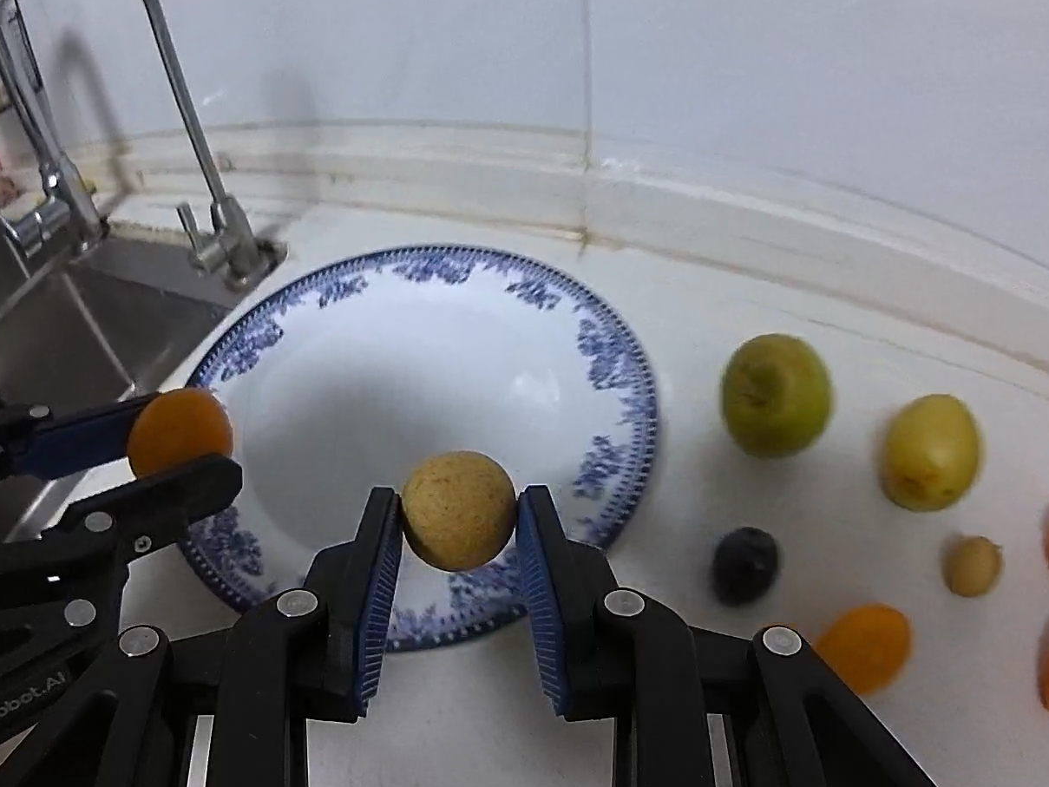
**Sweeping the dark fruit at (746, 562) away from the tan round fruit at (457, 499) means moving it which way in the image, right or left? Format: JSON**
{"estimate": "right"}

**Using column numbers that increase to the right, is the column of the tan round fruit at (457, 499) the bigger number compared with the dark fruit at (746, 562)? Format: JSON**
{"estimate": "no"}

